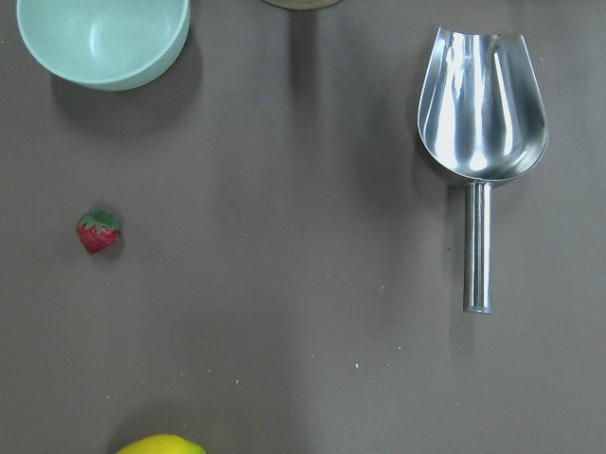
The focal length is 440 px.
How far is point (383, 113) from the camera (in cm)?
37.3
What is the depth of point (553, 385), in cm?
34.2
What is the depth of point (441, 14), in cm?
38.0
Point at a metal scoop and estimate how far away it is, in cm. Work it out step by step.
Pixel: (483, 127)
Edge pixels: (445, 175), (543, 150)
Size in the image = √((543 − 445)² + (175 − 150)²) = 101 px
Real size ≈ 7.3 cm
Distance from the camera = focal length × real size ÷ size in the image = 440 × 7.3 ÷ 101 = 31.8 cm
